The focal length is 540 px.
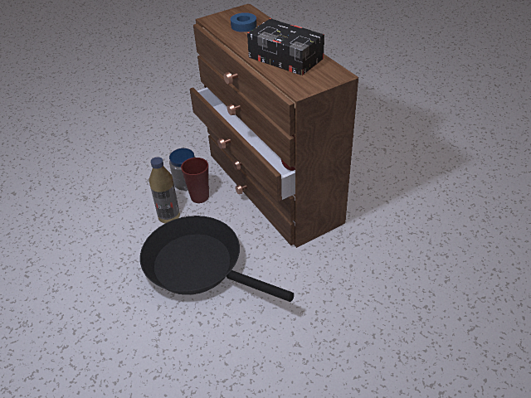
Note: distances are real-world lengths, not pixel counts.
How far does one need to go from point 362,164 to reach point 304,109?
0.541 metres

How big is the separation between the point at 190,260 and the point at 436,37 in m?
1.401

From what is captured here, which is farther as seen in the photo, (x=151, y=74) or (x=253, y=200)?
(x=151, y=74)

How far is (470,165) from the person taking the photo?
156.4cm

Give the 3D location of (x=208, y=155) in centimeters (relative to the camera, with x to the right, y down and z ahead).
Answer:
(-17.2, -13.2, 164.2)

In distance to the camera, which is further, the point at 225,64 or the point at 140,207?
the point at 140,207

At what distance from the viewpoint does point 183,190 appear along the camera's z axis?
152.2 centimetres

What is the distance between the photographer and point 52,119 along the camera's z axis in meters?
1.812

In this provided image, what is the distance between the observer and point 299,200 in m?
1.252

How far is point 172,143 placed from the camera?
1694 millimetres

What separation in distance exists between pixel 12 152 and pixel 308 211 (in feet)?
3.245

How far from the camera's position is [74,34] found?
7.427ft

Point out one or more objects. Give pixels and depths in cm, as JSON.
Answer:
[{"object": "cup", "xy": [197, 181], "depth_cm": 142.4}]

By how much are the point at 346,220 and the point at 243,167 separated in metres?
0.303

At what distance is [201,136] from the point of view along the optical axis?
171.4 cm

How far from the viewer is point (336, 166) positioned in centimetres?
125.3

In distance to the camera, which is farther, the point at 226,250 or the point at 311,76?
the point at 226,250

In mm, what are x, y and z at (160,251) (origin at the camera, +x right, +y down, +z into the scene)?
(-263, 132, 1362)
